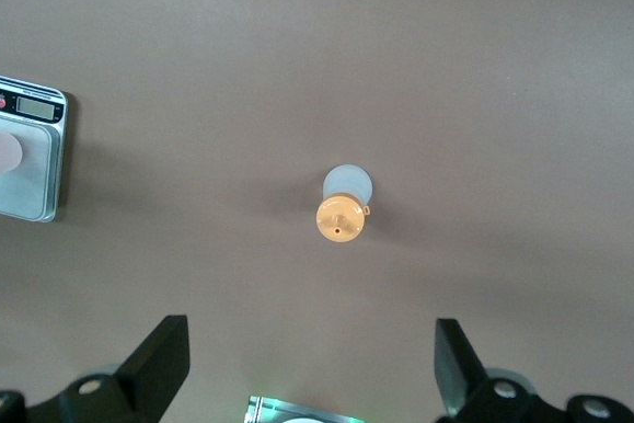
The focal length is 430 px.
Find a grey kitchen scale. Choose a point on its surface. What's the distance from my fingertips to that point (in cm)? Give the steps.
Where the fingertips would meet: at (315, 327), depth ~ 16.4 cm
Grey kitchen scale: at (27, 111), depth ~ 60.7 cm
Ahead = object depth - fingertip depth = 60.7 - 16.4 = 44.3 cm
Right of the fingertips ~ -44.5 cm
Down from the fingertips ~ -14.9 cm
Total distance = sqrt(ahead**2 + right**2 + down**2) = sqrt(44.3**2 + (-44.5)**2 + (-14.9)**2) = 64.5 cm
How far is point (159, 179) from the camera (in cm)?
63.5
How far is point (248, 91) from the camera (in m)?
0.602
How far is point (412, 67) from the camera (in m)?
0.582
